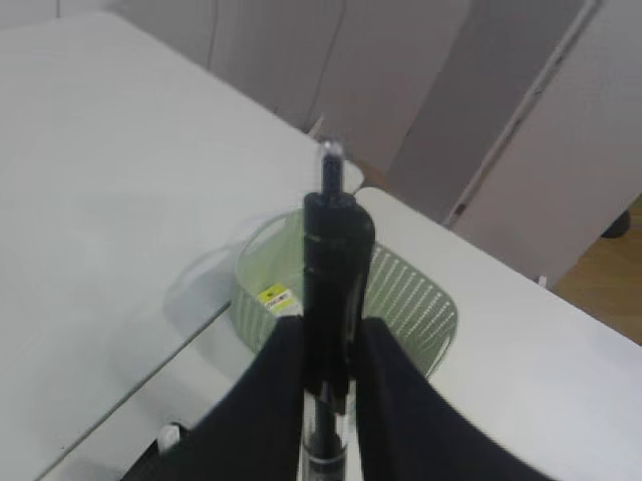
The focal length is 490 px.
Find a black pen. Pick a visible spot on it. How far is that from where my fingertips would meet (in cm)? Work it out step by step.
Where the fingertips would meet: at (330, 353), depth ≈ 12.0 cm
Black pen: at (335, 262), depth ≈ 10.4 cm
Ahead = object depth − fingertip depth = 10.4 − 12.0 = -1.6 cm
Right of the fingertips ≈ 0.1 cm
Down from the fingertips ≈ -2.4 cm
Straight-line distance = √(ahead² + right² + down²) = √((-1.6)² + 0.1² + (-2.4)²) = 2.9 cm
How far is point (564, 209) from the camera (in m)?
1.429
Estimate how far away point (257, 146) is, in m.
0.764
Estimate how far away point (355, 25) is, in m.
1.693
